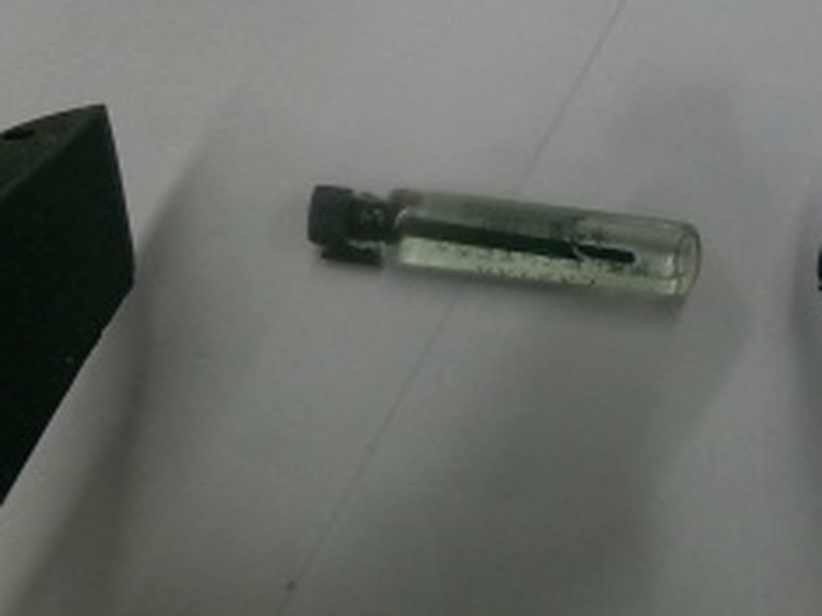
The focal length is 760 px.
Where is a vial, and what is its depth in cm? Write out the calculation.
Position in the image: (438, 232)
Opposite edges: (308, 218), (698, 260)
Size in the image = √((698 - 308)² + (260 - 218)²) = 392 px
Real size ≈ 5.5 cm
Distance from the camera = focal length · real size / size in the image = 760 · 5.5 / 392 = 10.7 cm
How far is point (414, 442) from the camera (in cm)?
10.3
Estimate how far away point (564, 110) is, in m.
0.116
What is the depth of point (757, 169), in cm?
11.6
